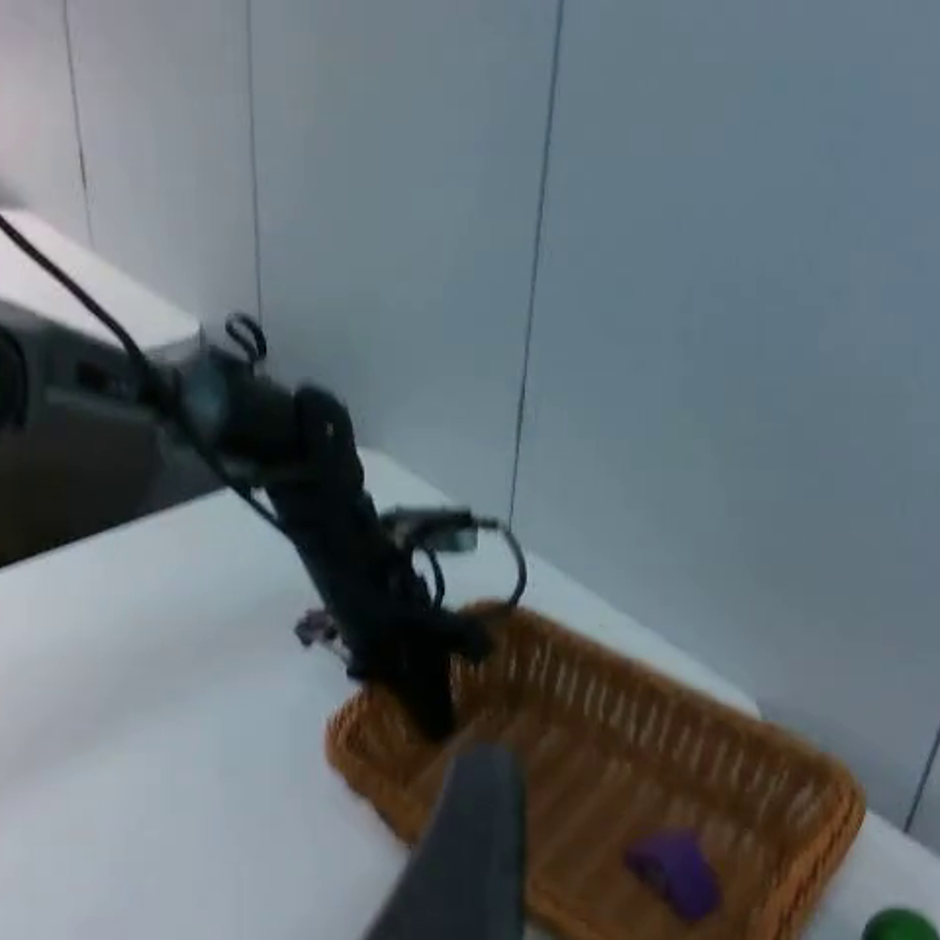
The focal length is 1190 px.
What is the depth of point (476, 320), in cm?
103.4
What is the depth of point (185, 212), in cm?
136.0
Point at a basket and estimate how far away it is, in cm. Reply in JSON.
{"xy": [756, 786], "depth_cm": 77.7}
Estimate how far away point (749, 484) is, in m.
0.862
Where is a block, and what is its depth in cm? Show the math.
Position in the image: (672, 870)
Edges: (658, 894), (699, 853)
Size in the image = sqrt((699 - 658)^2 + (894 - 853)^2) = 58 px
Physical size ≈ 3.6 cm
Distance from the camera = focal length * physical size / size in the image = 1190 * 3.6 / 58 = 73.9 cm
